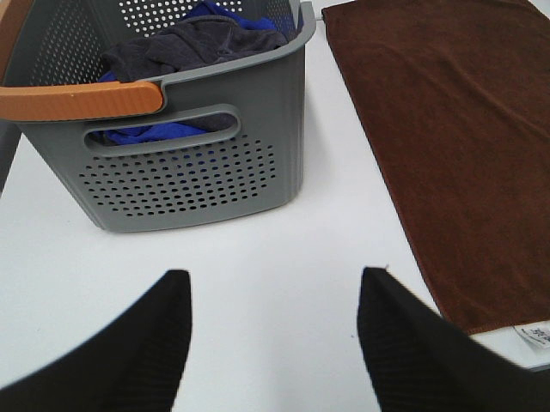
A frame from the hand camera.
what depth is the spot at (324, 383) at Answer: 33.9 cm.
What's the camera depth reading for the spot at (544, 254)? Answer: 39.4 cm.
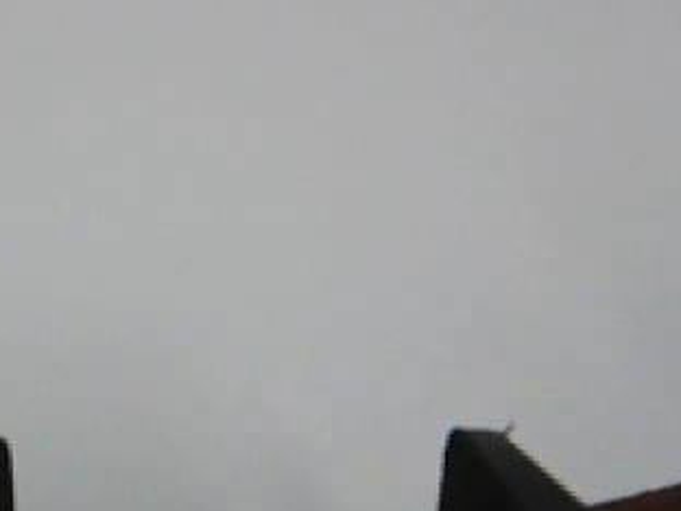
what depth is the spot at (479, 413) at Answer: 30.0 cm.
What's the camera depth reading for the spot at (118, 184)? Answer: 35.1 cm.
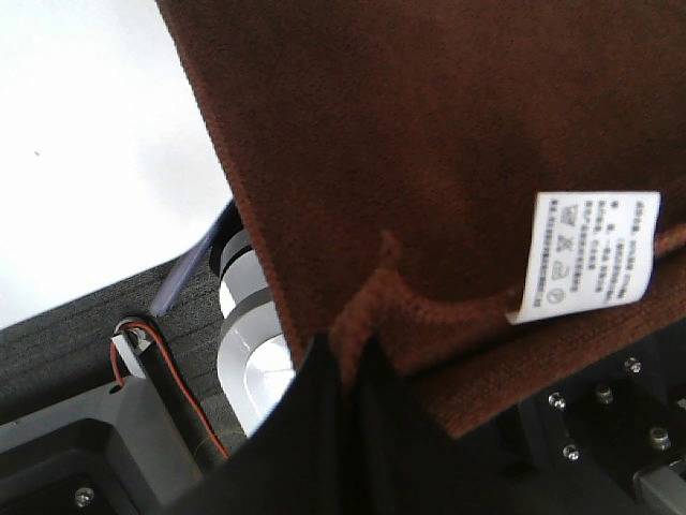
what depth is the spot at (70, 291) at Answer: 28.4 cm.
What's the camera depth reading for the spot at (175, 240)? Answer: 28.5 cm.
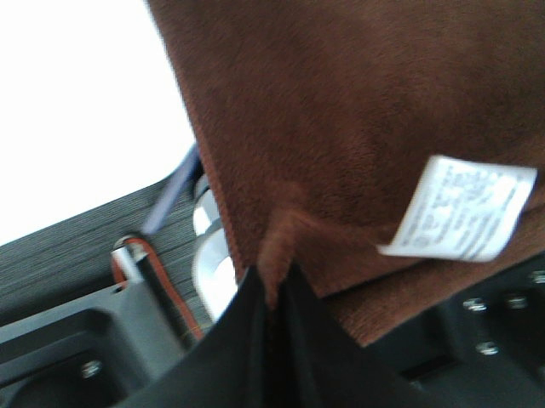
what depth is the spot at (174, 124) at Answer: 27.1 cm.
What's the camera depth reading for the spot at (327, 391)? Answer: 6.2 cm.
